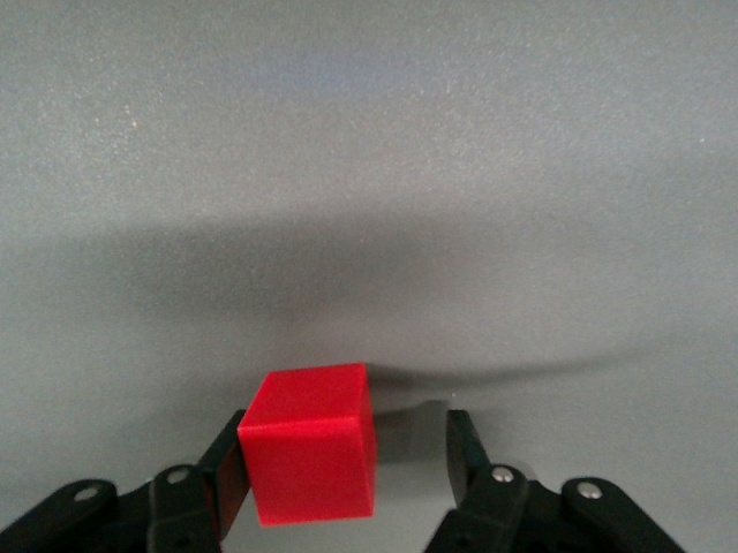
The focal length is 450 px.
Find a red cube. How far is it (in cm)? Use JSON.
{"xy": [306, 429], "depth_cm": 12.0}
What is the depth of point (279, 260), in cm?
14.5
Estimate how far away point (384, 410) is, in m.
0.16
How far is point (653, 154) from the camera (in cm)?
13.5
